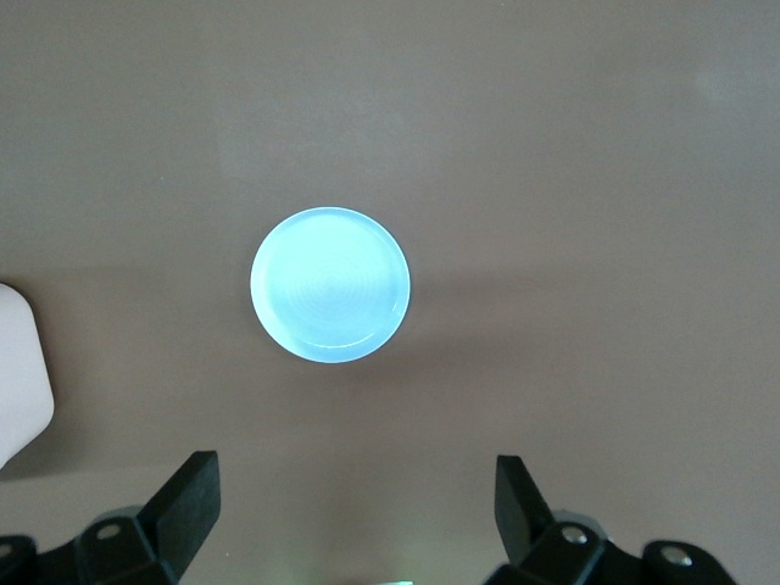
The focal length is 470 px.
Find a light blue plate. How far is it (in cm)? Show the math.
Pixel: (328, 285)
Endpoints: (250, 285), (410, 285)
Size in the image = 410 − 250 = 160 px
Real size ≈ 18.6 cm
Distance = focal length × real size / size in the image = 470 × 18.6 / 160 = 54.6 cm
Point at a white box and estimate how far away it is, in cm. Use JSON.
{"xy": [18, 377], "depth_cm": 50.7}
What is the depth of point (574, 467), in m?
0.633
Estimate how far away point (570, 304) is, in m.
0.587
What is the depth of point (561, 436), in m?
0.623
